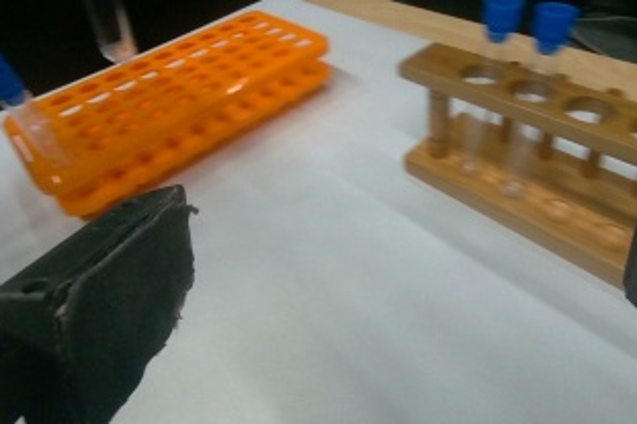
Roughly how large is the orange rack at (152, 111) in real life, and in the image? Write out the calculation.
Actual size ≈ 23.9 cm
Endpoints: (30, 175), (308, 31)
Apparent size = √((308 - 30)² + (175 - 31)²) = 313 px
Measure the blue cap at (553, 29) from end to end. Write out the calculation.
Actual size ≈ 2.4 cm
Endpoints: (551, 55), (557, 2)
Apparent size = √((557 - 551)² + (55 - 2)²) = 53 px
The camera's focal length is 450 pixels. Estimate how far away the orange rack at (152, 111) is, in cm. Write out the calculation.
Depth = focal length × actual size / apparent size = 450 × 23.9 / 313 = 34.4 cm
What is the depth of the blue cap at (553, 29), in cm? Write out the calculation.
Depth = focal length × actual size / apparent size = 450 × 2.4 / 53 = 20.4 cm
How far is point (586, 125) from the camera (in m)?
0.199
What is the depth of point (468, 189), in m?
0.278
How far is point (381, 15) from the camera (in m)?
0.576
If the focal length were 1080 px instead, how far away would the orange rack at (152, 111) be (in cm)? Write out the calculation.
Depth = focal length × actual size / apparent size = 1080 × 23.9 / 313 = 82.5 cm
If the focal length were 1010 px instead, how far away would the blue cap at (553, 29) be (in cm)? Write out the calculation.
Depth = focal length × actual size / apparent size = 1010 × 2.4 / 53 = 45.7 cm
